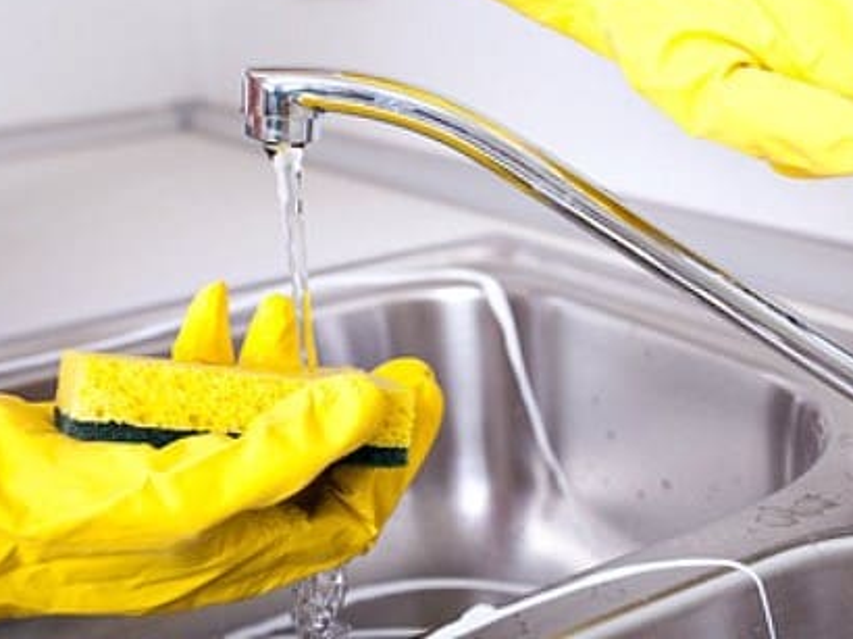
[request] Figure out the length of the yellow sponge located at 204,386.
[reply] 4.2 inches.
